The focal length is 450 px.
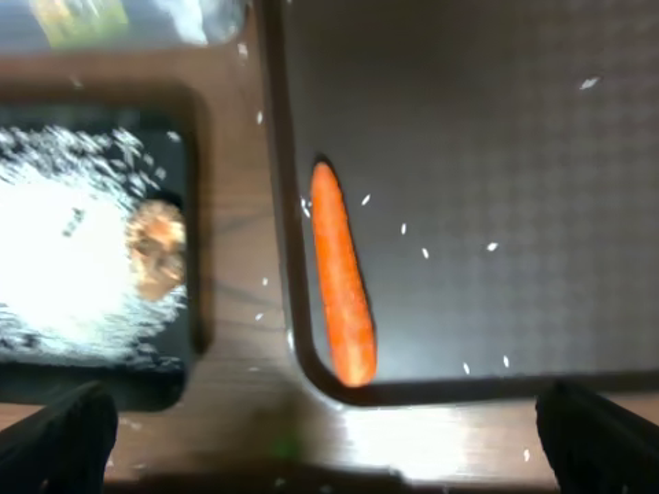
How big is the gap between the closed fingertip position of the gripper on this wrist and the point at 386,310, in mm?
203

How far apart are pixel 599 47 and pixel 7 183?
39.2cm

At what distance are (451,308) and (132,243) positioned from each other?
0.687 feet

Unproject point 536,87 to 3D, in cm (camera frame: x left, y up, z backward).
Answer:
(-12.6, 9.8, -27.2)

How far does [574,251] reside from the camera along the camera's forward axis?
28.1 centimetres

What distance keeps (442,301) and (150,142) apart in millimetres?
218

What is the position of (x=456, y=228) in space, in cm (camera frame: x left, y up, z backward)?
(-8.1, 1.2, -28.4)

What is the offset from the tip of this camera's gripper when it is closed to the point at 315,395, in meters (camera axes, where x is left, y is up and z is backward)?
(0.009, -0.069, -0.213)

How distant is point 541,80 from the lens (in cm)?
27.1

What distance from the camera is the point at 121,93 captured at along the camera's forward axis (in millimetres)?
292

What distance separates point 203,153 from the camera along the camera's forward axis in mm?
293

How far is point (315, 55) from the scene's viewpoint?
27.9cm

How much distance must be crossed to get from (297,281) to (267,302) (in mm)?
26

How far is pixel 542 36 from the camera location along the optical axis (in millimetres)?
268

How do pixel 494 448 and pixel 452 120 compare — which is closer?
pixel 452 120

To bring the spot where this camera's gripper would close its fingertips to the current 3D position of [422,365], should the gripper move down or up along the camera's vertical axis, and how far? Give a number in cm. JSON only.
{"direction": "down", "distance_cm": 4.5}

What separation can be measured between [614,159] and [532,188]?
0.171ft

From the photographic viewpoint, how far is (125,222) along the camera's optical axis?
298 millimetres

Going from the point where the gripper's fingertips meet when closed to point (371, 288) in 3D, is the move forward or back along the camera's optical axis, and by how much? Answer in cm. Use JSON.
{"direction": "forward", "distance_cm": 19.8}

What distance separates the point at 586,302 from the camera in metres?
0.284

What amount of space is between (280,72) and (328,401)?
0.215 meters

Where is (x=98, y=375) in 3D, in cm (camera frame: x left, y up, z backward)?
(16.3, -9.0, -31.1)

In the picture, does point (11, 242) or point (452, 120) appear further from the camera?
point (11, 242)

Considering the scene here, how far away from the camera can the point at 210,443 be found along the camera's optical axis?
317mm

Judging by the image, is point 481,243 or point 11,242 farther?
point 11,242
